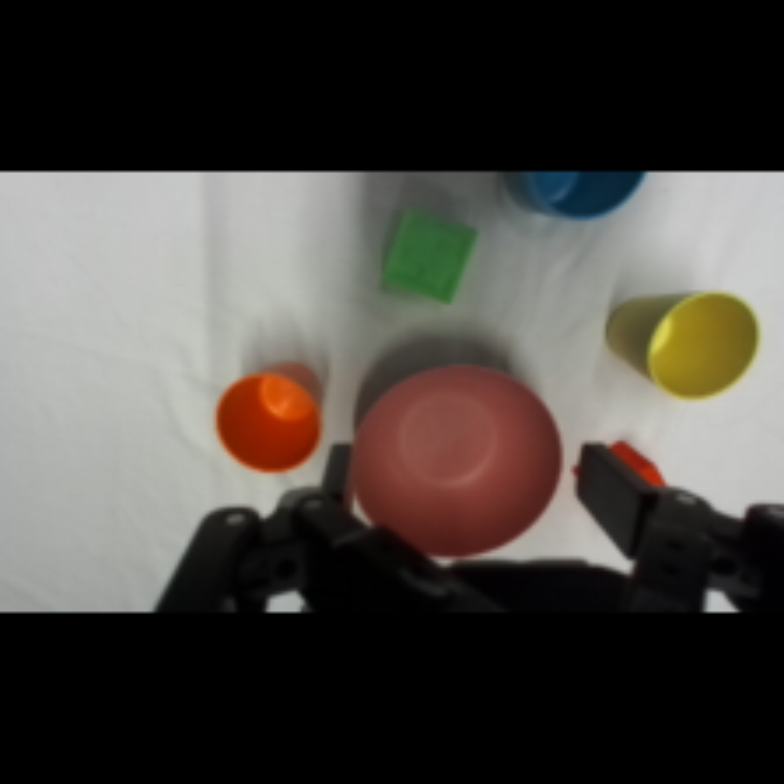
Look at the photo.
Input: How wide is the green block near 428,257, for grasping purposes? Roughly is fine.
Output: 57mm
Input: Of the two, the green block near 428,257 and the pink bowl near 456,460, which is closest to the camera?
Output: The green block
